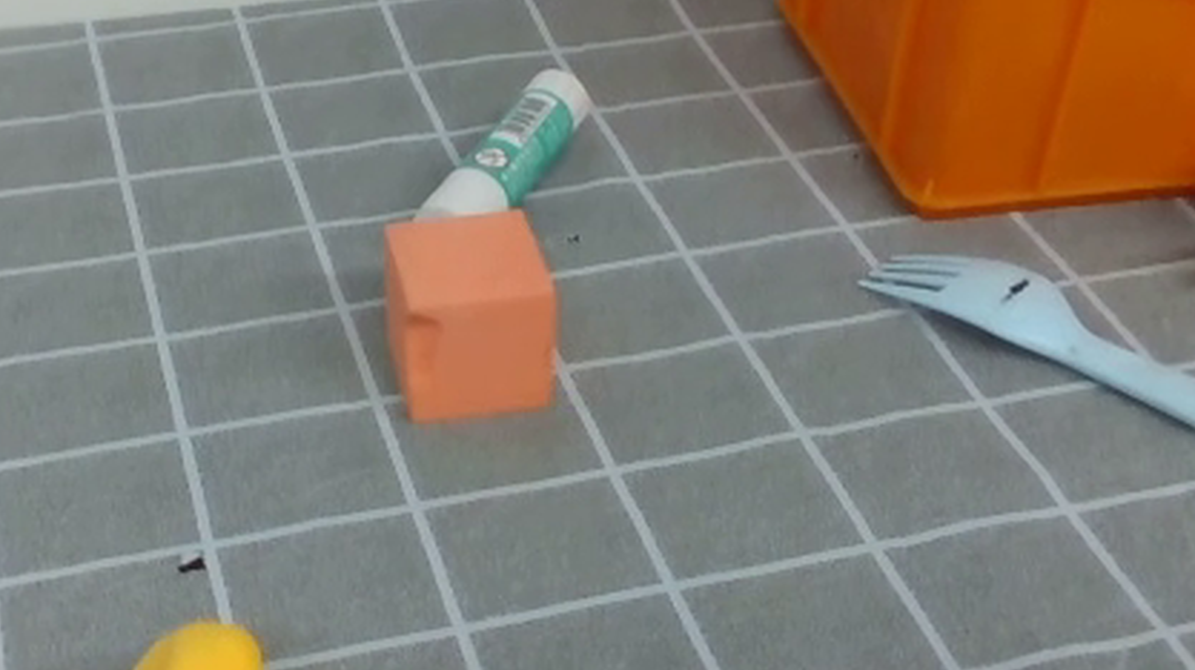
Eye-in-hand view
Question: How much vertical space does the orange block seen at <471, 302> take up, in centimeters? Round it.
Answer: 4 centimeters

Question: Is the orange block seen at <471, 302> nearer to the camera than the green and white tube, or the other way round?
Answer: The orange block

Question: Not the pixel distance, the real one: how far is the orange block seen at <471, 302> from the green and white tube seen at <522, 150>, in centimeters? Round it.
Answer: 10 centimeters

